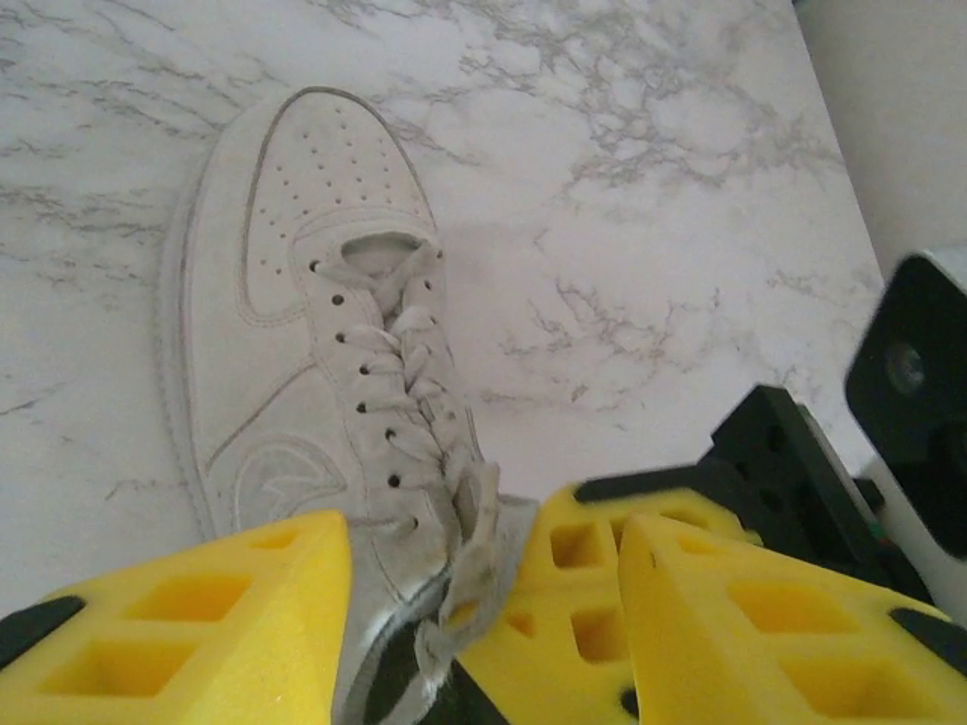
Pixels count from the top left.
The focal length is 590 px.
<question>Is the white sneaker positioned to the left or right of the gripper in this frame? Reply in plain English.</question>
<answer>Left, no doubt.</answer>
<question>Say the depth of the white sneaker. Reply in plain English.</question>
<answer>It's roughly 7.0 in from the lens.</answer>
